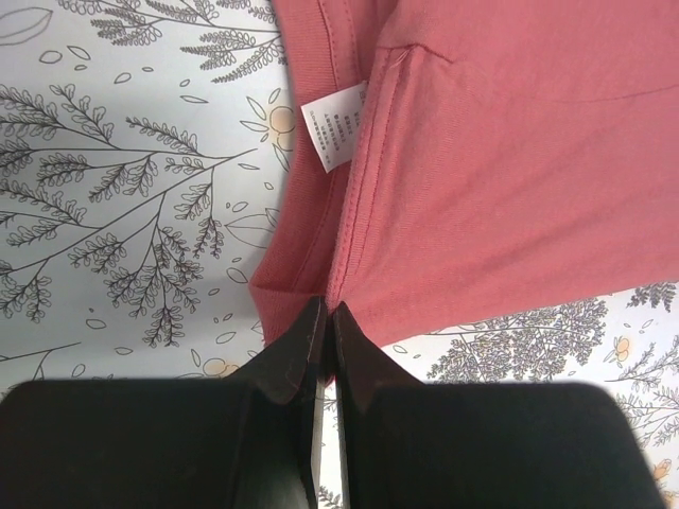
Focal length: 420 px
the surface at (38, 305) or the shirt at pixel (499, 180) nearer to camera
the surface at (38, 305)
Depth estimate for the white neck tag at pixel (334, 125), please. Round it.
16 cm
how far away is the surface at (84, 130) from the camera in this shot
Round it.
14 cm
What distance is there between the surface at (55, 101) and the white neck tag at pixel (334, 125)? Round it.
10 cm
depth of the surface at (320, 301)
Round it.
14 cm
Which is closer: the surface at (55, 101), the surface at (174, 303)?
the surface at (55, 101)
